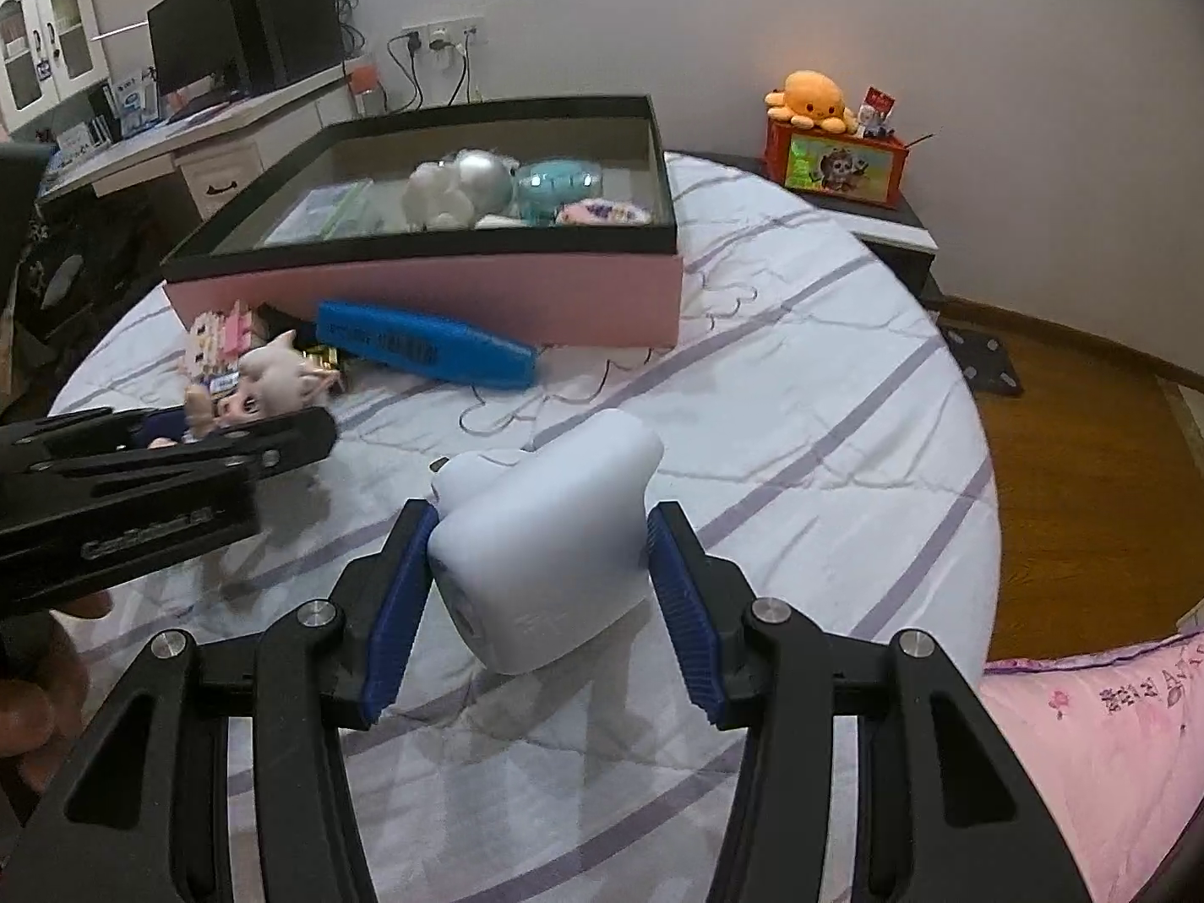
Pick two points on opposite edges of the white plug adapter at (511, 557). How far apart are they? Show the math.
Actual size ≈ 4.6 cm
Opposite edges: (436, 581), (646, 516)
Size in the image = √((646 - 436)² + (581 - 516)²) = 220 px
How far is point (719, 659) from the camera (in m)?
0.066
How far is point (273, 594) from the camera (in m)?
0.154
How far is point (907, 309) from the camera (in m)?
0.230
